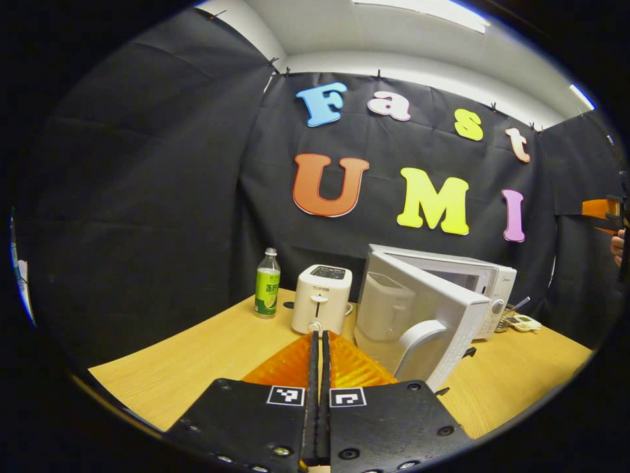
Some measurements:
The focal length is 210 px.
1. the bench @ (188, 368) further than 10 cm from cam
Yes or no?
yes
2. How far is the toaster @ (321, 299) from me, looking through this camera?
Maybe 44 cm.
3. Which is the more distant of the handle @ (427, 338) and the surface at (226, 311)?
Farther: the surface at (226, 311)
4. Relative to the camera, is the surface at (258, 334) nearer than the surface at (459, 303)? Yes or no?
no
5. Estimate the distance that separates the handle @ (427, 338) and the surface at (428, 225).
About 80 cm apart.
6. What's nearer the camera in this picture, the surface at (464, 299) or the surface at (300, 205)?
The surface at (464, 299) sits closer.
